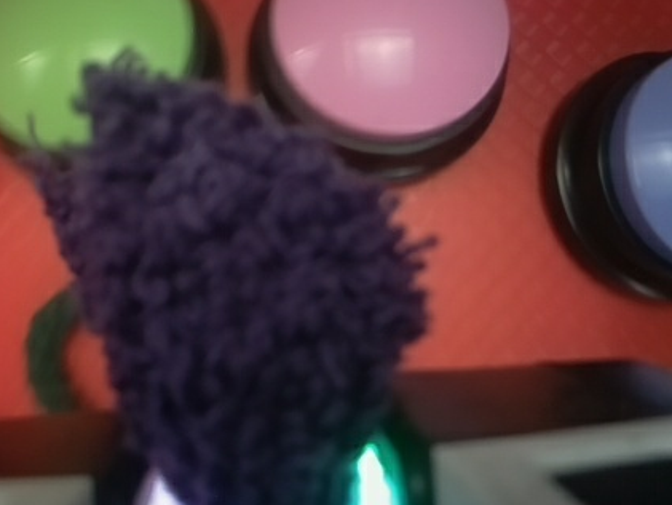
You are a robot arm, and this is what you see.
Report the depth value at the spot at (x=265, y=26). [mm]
It's about 154 mm away.
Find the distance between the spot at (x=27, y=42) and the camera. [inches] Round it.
About 6 in from the camera.
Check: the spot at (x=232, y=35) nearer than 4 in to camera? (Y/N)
N.
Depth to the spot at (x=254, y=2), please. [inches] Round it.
The spot at (x=254, y=2) sits about 7 in away.
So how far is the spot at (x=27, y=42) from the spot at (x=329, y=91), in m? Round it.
I get 0.09 m.
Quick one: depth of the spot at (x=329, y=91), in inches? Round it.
It's roughly 6 in from the lens.
